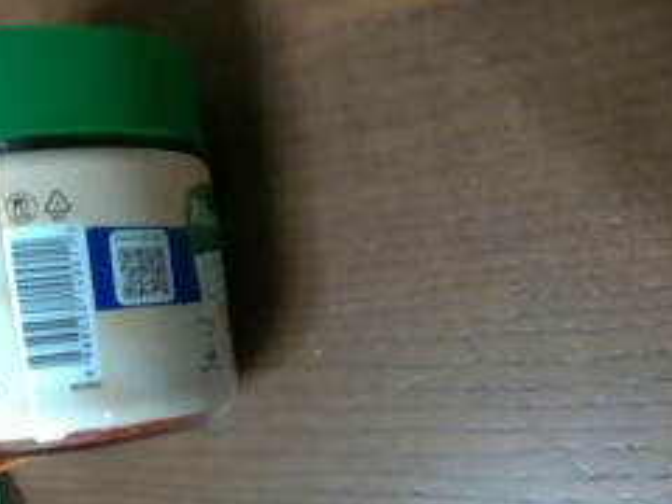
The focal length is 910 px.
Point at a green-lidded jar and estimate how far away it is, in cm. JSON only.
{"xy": [60, 236], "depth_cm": 17.9}
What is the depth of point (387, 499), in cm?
22.4
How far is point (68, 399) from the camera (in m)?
0.180
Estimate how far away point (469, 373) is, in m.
0.213
